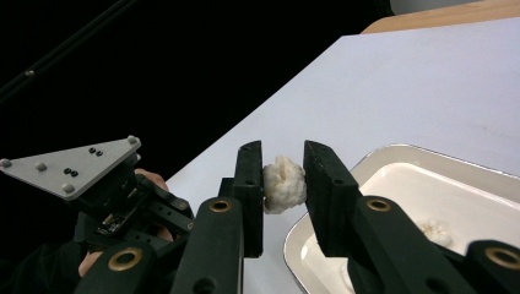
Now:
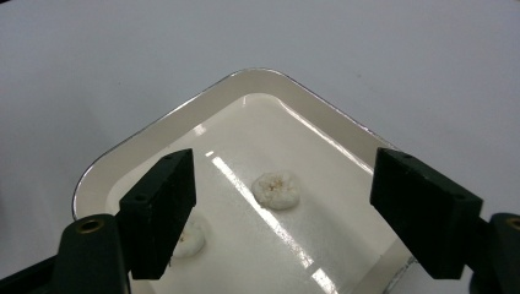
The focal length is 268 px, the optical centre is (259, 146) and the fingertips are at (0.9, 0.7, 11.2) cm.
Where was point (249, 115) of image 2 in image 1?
[390, 181]
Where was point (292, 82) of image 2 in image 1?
[418, 149]
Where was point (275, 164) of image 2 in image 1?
[421, 214]
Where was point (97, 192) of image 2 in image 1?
[296, 247]
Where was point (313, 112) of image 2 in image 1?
[443, 168]
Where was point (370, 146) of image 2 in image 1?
[513, 186]
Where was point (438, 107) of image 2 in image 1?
out of view
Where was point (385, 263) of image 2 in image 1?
out of view
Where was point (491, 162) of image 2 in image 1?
out of view
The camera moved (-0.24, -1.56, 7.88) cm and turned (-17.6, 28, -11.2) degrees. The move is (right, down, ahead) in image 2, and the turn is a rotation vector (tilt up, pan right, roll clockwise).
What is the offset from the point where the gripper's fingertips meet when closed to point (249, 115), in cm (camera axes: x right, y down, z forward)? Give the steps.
In image 1: (390, 181)
Lens distortion: small
Corrected for the turn = (390, 181) rotated by (17.6, -28, 11.2) degrees = (249, 108)
Parallax in y = 108 - 115 = -7 px, too small to triangulate
Depth by eye: about 18.8 cm
Right of the camera = (x - centre x) * depth / focal length = (249 - 259) * 18.8 / 268 = -0.7 cm
Down from the camera = (y - centre y) * depth / focal length = (115 - 146) * 18.8 / 268 = -2.2 cm
Offset = (right, down, depth) - fingertips = (-0.7, -2.2, 18.8) - (0.9, 0.7, 11.2) = (-1.6, -2.9, 7.6) cm
Is that point where the fingertips would close? no
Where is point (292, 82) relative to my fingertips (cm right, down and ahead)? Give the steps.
In image 1: (418, 149)
Lens distortion: small, but the shift is too small to rely on once the turn is undone
Depth by eye: about 17.8 cm
Right of the camera = (x - centre x) * depth / focal length = (292 - 259) * 17.8 / 268 = 2.2 cm
Down from the camera = (y - centre y) * depth / focal length = (82 - 146) * 17.8 / 268 = -4.3 cm
Offset = (right, down, depth) - fingertips = (2.2, -4.3, 17.8) - (0.9, 0.7, 11.2) = (1.3, -5.0, 6.6) cm
Is that point where the fingertips would close? no
